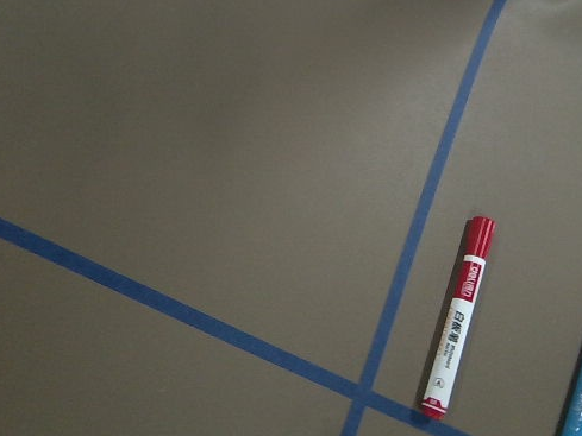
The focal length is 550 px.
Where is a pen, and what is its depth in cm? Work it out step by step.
Pixel: (481, 228)
Opposite edges: (431, 417), (485, 218)
Apparent span = sqrt((485 - 431)**2 + (417 - 218)**2) = 206 px
Real span ~ 14.3 cm
Depth = focal length * real span / apparent span = 550 * 14.3 / 206 = 38.2 cm
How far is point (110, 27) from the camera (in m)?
0.368
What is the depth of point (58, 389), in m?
0.310
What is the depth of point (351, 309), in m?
0.370
